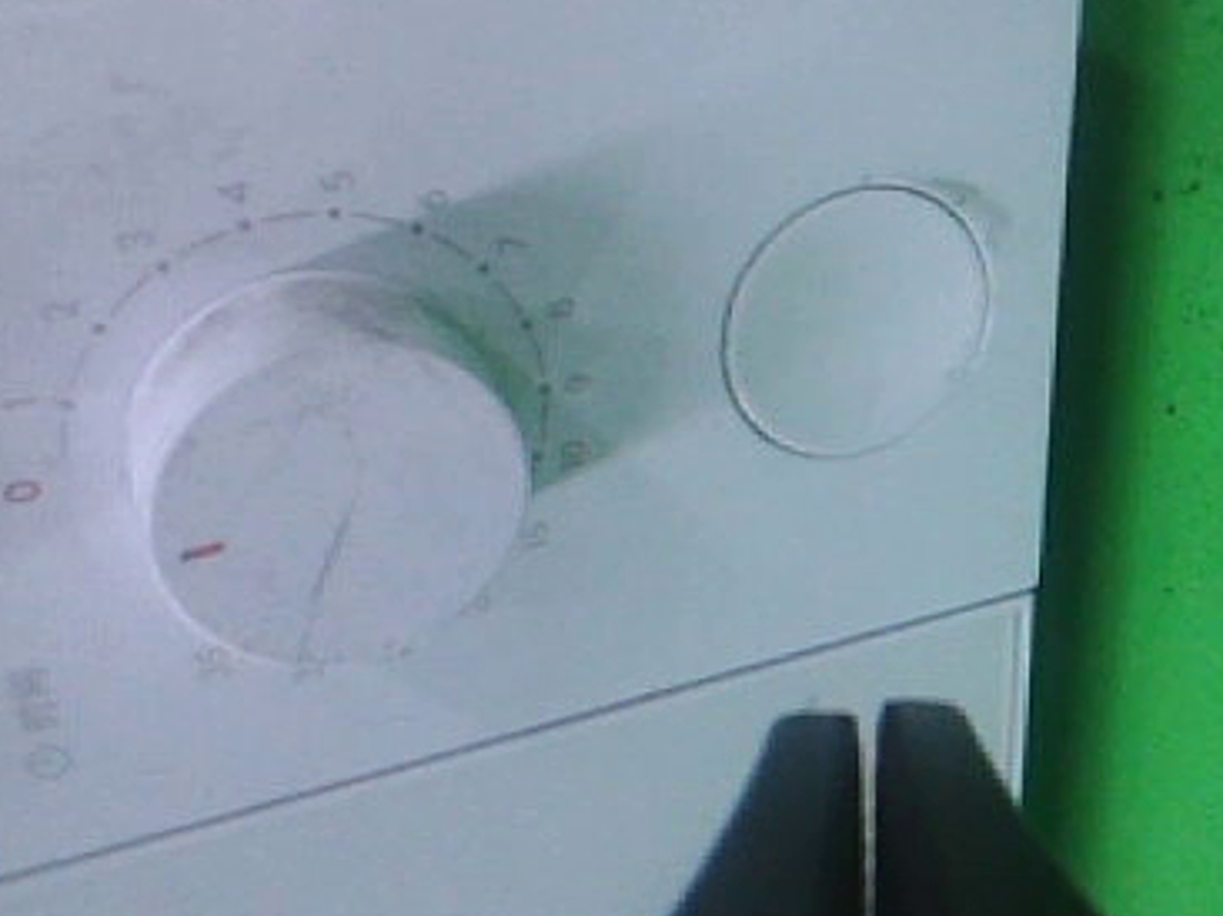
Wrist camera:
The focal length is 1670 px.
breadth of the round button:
35 mm
